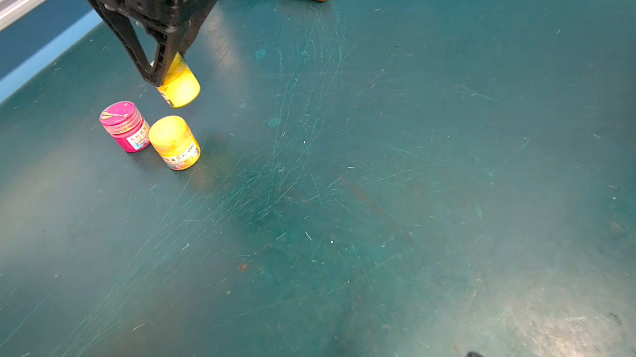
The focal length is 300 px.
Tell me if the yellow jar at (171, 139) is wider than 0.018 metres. yes
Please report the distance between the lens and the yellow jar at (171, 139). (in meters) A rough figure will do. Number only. 0.25
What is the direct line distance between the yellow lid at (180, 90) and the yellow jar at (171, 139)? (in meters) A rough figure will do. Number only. 0.04
